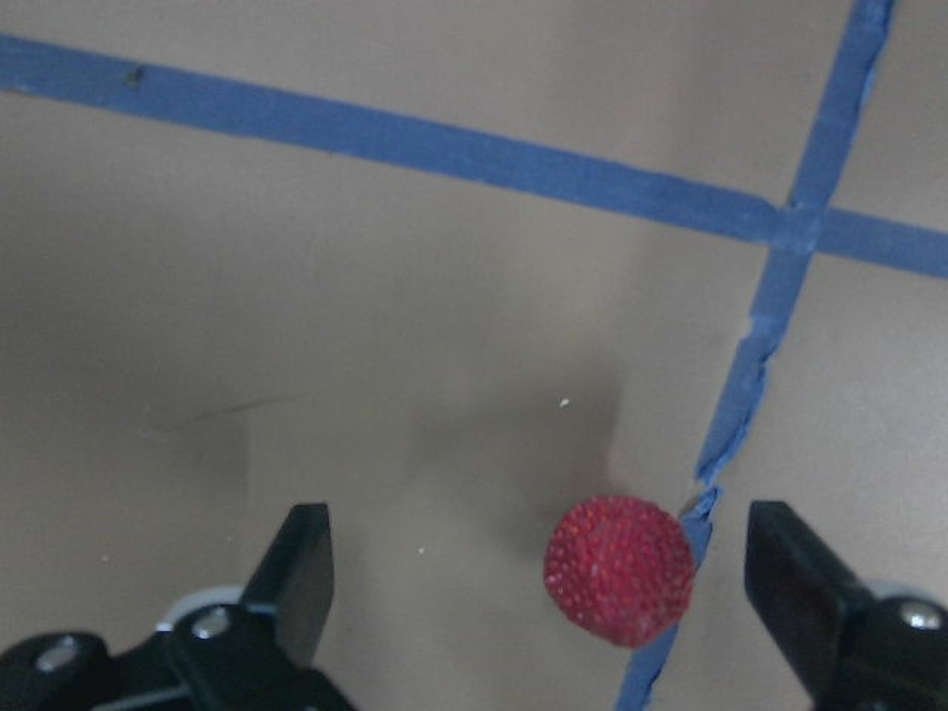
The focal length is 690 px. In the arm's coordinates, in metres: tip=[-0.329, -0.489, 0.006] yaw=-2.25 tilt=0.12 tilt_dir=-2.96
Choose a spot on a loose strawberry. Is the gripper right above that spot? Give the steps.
Loose strawberry: at (621, 569)
Where the gripper would land: (535, 521)
Error right in the image ≈ 0.015 m
Error up in the image ≈ -0.002 m
Image right, in the arm's axes = (cos(yaw), sin(yaw)) = (cos(-2.25), sin(-2.25)) = (-0.628, -0.778)
Image up, in the arm's axes = (-sin(yaw), cos(yaw)) = (0.778, -0.628)
Move = error right * image right + error up * image up = 0.015 * (-0.628, -0.778) + (-0.002) * (0.778, -0.628) = (-0.011, -0.010) m
Target = tip + move = (-0.329, -0.489) + (-0.011, -0.010) = (-0.340, -0.499) m
Distance to move = sqrt((-0.011)^2 + (-0.010)^2) = 0.015 m
Lined up (within 0.02 m)? 0.015 < 0.02, so yes
